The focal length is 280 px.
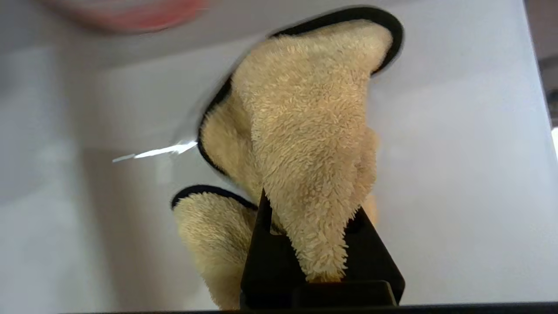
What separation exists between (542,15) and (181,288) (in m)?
0.39

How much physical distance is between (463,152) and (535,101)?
0.252 feet

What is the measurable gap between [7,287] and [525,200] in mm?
480

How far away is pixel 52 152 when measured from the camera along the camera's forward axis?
0.18m

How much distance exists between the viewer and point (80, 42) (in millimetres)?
233

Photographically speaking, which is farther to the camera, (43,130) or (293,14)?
(293,14)

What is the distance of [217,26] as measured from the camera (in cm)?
23.5

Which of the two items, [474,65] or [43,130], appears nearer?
[43,130]

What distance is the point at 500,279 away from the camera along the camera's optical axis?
0.24 m

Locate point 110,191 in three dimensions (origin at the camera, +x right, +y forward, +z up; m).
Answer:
(-0.146, 0.237, -0.029)

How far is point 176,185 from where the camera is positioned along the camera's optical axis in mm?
238

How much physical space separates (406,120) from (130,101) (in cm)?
23.8

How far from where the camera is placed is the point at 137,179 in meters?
0.24

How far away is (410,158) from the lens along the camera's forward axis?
0.798 feet

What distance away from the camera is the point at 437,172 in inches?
9.58

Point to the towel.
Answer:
(305, 144)

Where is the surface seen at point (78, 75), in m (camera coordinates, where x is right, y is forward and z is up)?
(-0.171, 0.233, 0.069)
